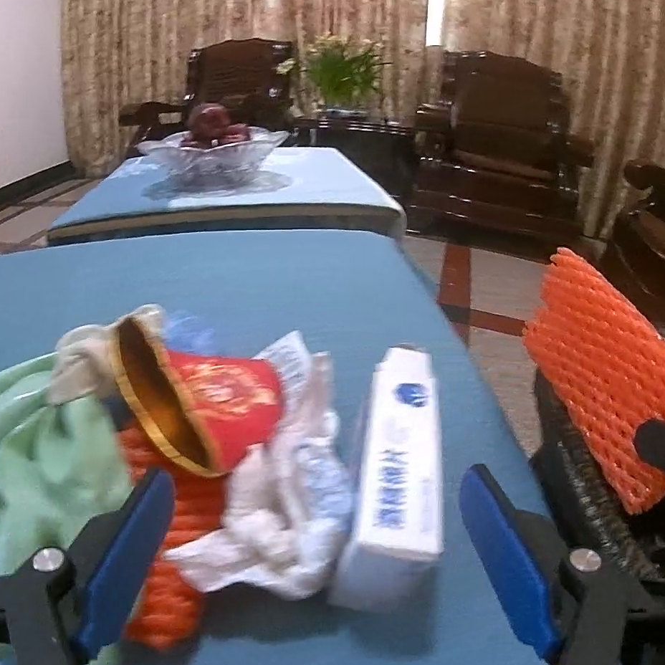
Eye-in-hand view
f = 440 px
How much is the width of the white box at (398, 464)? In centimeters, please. 3.3 centimeters
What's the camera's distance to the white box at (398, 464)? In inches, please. 6.8 inches
